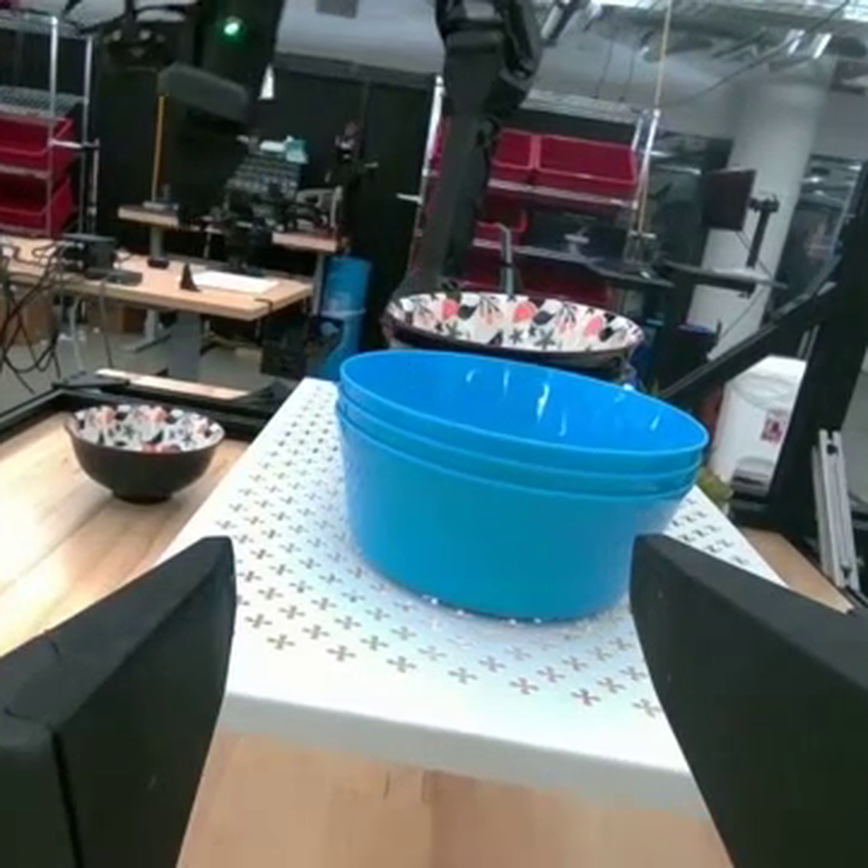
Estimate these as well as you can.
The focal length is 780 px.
How far must I push the gripper forward so the fingertips line up with the plain blue mini bowl at (478, 466)?
[1] 3.9 inches
[2] 7.6 inches
[1] 3.9 inches
Based on this wrist cam shot, is the plain blue mini bowl at (478, 466) left of where the TCP is now?
[1] No
[2] Yes
[1] No
